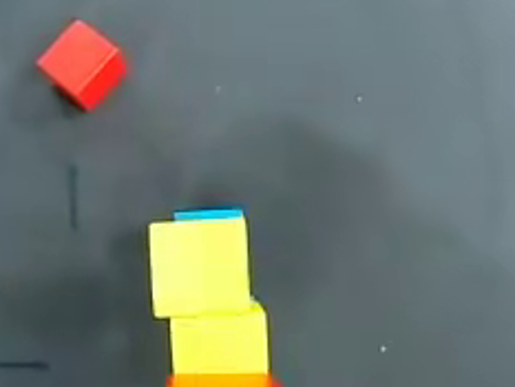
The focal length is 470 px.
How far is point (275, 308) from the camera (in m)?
0.234
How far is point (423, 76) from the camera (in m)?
0.242
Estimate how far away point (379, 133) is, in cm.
24.0
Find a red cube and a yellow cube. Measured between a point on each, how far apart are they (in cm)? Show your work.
Red cube: pixel (85, 63), depth ≈ 20.7 cm
Yellow cube: pixel (197, 255), depth ≈ 14.5 cm
Offset in the image plane ≈ 10.7 cm
Depth offset = 20.7 − 14.5 = 6.2 cm
Distance = √(offset in the image plane² + depth offset²) = √(10.7² + 6.2²) = 12.4 cm
